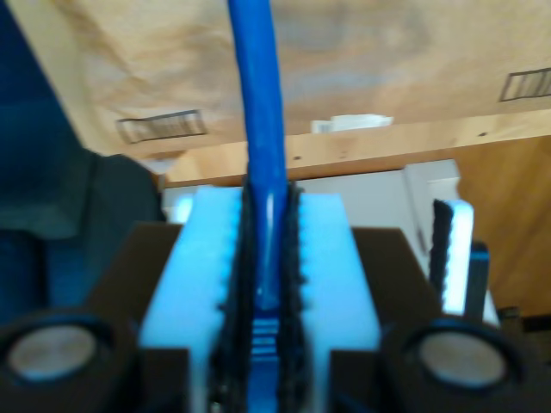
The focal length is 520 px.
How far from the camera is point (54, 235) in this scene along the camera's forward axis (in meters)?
1.12

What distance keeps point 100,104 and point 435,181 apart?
5.969 feet

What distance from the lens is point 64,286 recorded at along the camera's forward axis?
1.10 meters

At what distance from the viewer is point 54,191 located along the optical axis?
1.06 m

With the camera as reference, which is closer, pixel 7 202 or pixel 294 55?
pixel 294 55

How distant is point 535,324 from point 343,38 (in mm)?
4099

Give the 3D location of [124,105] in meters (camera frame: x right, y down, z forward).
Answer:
(-0.142, -0.090, 0.476)

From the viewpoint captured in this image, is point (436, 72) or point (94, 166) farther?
point (94, 166)

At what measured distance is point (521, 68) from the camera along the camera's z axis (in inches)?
18.67

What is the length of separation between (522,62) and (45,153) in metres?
0.95

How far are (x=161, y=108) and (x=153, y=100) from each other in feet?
0.04

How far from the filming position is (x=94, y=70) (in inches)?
17.83

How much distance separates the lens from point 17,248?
1062mm

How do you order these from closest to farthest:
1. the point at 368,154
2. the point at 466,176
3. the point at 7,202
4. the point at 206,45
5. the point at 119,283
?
the point at 119,283
the point at 206,45
the point at 368,154
the point at 7,202
the point at 466,176

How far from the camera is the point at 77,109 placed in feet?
1.61

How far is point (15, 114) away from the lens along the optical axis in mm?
1162

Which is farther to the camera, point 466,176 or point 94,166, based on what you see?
point 466,176

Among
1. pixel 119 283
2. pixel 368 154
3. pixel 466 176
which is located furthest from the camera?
pixel 466 176

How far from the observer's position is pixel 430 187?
210.9 cm

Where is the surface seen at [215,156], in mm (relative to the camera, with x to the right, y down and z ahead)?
(-86, -63, 683)

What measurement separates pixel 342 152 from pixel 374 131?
57 mm

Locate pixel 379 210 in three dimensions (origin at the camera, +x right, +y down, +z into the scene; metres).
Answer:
(0.384, 0.022, 2.066)

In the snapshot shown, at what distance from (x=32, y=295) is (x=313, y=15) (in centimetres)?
89.3
